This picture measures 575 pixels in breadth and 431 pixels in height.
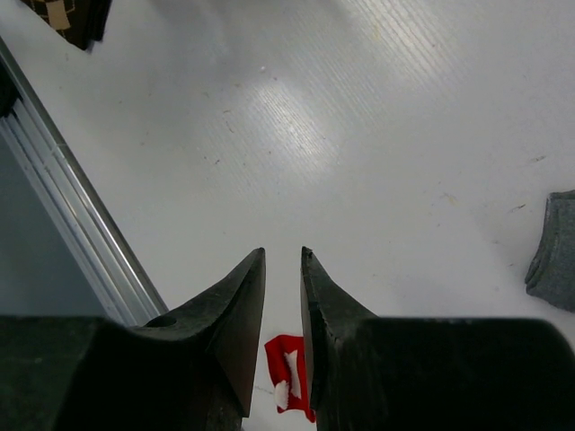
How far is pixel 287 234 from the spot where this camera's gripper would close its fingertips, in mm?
194

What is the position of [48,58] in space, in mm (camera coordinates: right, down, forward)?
(-325, -204, 459)

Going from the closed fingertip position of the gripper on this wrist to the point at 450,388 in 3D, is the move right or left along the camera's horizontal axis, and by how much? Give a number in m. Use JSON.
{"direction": "right", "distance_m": 0.019}

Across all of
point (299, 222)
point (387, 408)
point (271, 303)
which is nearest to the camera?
point (387, 408)

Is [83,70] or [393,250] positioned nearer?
[393,250]

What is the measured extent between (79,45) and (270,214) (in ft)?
1.04

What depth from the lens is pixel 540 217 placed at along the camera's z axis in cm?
24.9

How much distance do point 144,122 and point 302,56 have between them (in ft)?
0.67

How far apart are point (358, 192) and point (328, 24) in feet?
0.47

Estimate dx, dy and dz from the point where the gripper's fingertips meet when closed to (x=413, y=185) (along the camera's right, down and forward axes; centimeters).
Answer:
(10.1, -4.1, 13.5)

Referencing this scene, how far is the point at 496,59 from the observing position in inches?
9.66

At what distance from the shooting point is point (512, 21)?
0.24 meters

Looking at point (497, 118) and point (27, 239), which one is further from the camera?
point (27, 239)

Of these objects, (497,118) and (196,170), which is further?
(196,170)

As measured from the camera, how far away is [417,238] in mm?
289

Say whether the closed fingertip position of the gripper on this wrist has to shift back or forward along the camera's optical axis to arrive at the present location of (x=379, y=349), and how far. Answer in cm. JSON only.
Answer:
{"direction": "back", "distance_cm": 11.5}

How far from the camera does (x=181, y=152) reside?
38.5 cm

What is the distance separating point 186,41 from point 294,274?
0.26 metres

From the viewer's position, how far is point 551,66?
23.3 centimetres

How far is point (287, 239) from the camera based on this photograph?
0.34 m

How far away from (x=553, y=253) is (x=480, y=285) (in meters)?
0.06

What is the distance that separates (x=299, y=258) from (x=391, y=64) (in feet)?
0.61

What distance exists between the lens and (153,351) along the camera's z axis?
0.04 metres

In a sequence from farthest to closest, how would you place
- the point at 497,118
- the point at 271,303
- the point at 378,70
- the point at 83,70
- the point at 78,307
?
the point at 78,307, the point at 83,70, the point at 271,303, the point at 378,70, the point at 497,118

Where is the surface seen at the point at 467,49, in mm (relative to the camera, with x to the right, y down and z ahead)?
(125, -118, 252)

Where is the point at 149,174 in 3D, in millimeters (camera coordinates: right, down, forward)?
(-170, -46, 412)

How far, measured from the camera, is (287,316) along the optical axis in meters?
0.36
